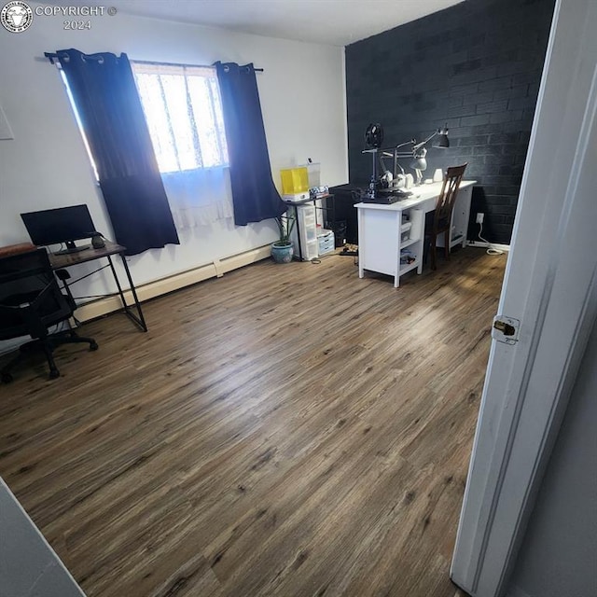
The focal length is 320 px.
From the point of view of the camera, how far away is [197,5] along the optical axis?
2.77m

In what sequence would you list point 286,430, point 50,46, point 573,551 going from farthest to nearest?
point 50,46
point 286,430
point 573,551

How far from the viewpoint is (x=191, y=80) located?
3314 mm

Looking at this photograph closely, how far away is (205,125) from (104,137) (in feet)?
3.41

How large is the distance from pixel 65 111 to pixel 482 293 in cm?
395

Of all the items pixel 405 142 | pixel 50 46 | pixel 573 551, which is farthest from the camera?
pixel 405 142

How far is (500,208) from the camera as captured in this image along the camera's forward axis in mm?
3725

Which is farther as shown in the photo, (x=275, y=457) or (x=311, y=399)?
(x=311, y=399)

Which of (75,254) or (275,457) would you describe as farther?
(75,254)

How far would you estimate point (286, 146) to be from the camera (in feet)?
14.0

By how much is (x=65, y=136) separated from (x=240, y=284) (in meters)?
2.05

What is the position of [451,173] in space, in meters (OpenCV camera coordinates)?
(1.45, -1.18, 3.06)

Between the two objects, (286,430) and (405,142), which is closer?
(286,430)

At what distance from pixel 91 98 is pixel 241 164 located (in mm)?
1493

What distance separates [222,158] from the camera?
12.2 feet

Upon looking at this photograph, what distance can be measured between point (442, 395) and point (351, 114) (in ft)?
14.4

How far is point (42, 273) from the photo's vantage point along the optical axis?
2.28m

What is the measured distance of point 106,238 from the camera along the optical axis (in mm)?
3166

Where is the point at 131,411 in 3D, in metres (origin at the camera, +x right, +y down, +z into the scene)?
(-1.03, 0.70, 2.00)

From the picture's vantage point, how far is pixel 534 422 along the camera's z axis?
71 centimetres

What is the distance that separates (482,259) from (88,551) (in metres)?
4.00

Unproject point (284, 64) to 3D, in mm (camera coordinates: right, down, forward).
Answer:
(-178, -2878, 4000)

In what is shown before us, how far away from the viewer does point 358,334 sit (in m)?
2.54
